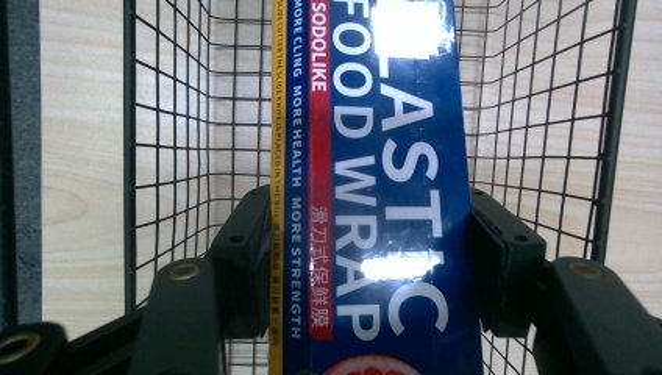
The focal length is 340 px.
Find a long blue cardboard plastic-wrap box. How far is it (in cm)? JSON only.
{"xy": [373, 311], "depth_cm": 6.7}
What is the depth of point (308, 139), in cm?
7.2
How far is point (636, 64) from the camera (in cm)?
18.6
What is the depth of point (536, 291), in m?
0.07
